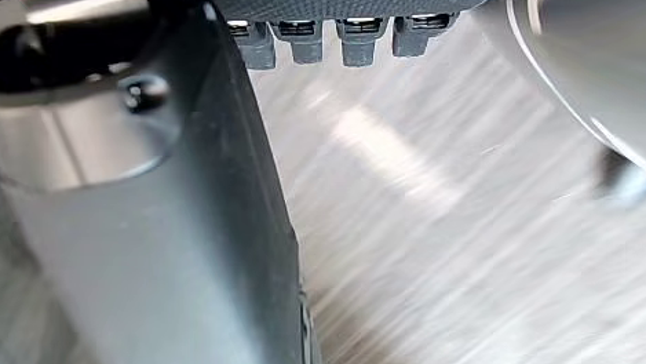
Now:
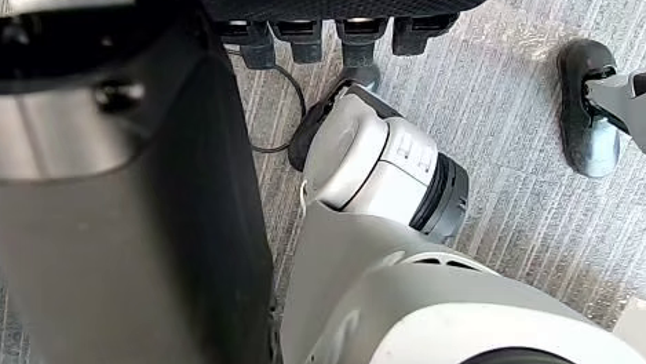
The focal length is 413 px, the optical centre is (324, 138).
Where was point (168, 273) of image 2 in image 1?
on the gripper
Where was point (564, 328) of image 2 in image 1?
out of view
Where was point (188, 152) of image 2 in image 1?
on the gripper
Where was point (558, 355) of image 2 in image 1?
out of view
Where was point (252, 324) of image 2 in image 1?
on the gripper
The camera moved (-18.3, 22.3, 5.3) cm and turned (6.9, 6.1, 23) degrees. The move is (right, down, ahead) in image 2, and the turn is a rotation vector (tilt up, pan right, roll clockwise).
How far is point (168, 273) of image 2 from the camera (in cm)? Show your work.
Match in image 1: it moves with the camera, so can't triangulate
Depth by eye ≈ 5.1 cm
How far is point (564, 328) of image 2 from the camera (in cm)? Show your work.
Match in image 1: out of view, so can't triangulate
Depth by eye ≈ 12.4 cm
